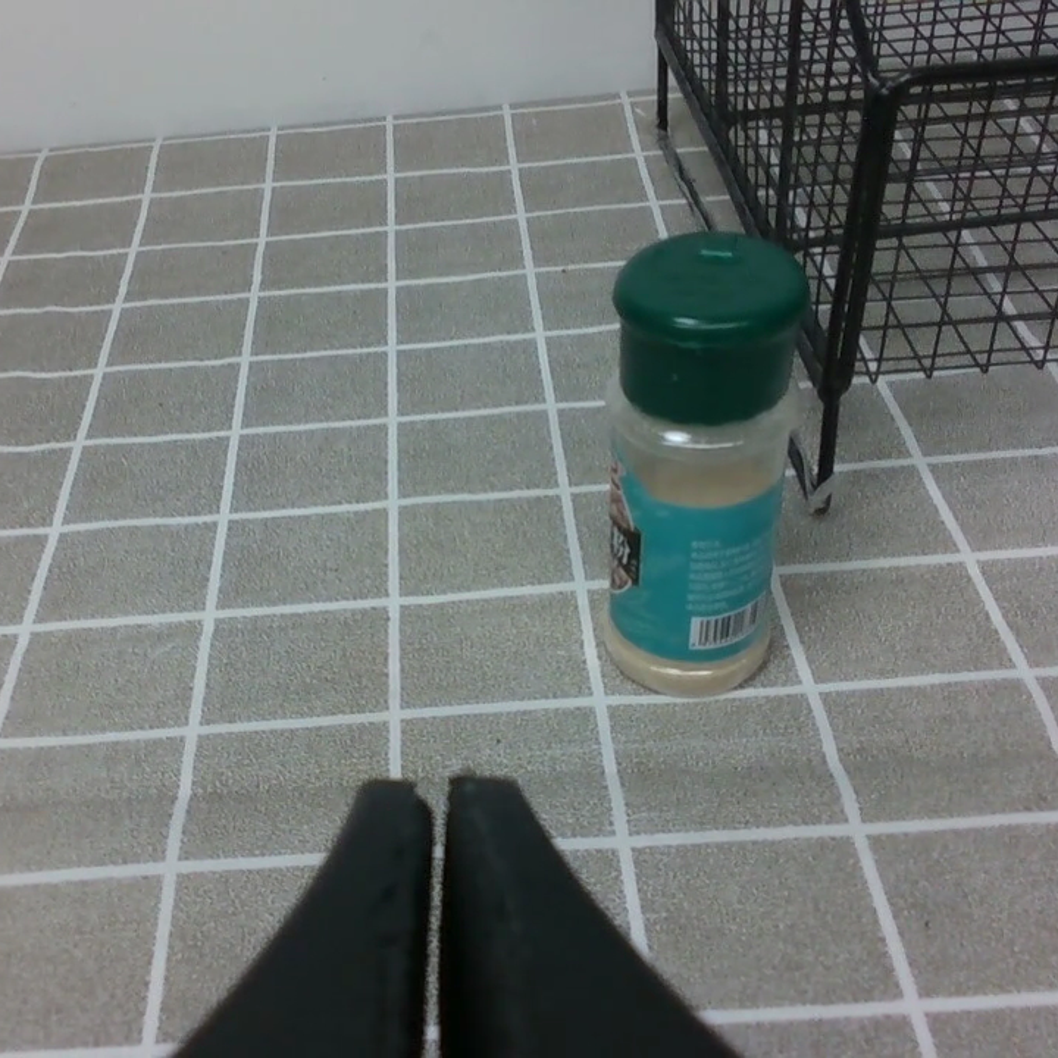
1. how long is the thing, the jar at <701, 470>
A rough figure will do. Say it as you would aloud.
Four inches
